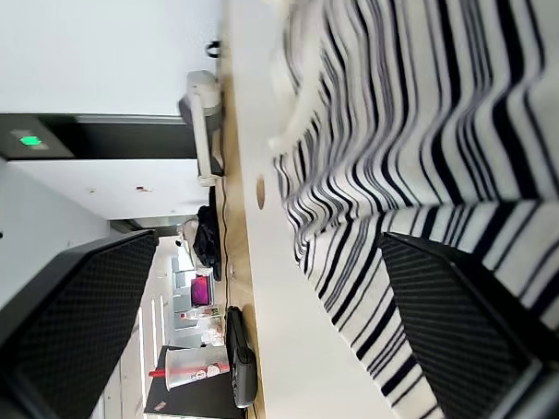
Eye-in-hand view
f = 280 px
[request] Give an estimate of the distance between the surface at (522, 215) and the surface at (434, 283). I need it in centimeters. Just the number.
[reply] 3.7
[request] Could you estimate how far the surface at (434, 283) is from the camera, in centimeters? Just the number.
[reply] 6.8
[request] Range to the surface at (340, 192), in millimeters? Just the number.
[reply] 163
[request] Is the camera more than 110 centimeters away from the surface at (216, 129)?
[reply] no
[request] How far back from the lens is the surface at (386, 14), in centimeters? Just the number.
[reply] 12.7
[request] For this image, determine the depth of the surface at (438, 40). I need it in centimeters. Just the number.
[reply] 10.4
